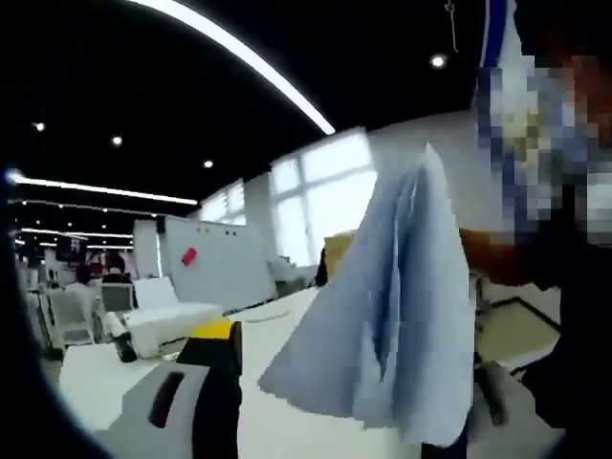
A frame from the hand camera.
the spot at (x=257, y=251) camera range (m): 1.54
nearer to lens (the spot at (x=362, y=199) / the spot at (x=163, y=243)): spot at (x=362, y=199)
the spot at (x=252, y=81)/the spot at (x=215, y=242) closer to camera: spot at (x=215, y=242)
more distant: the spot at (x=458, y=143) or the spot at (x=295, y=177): spot at (x=295, y=177)
